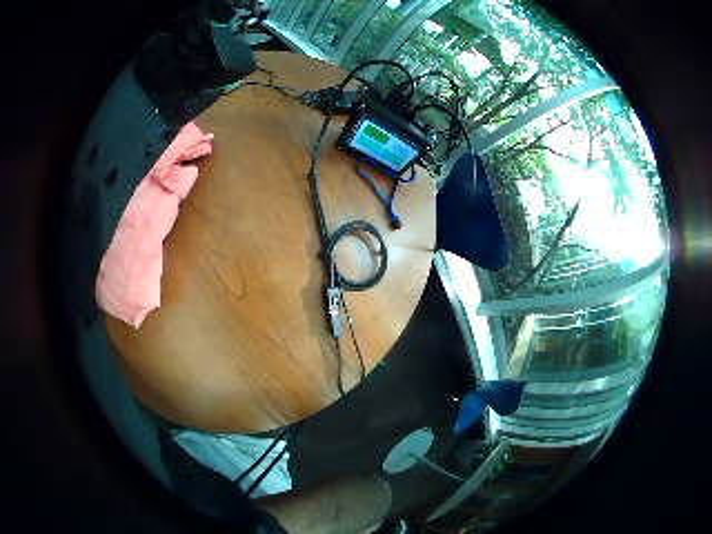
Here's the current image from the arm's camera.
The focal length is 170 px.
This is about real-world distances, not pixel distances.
The Euclidean distance from point (394, 136) to point (403, 139) measures 15 mm.
The Euclidean distance from point (421, 147) to point (343, 152) measures 135 mm.
The Euclidean distance from point (399, 152) to point (401, 145) measures 14 mm.
In this image, the depth of point (401, 145) is roughly 258 mm.
Judging by eye, point (421, 147) is 255 mm from the camera.
With point (403, 139) set to zero depth, point (343, 152) sits at 37 mm.
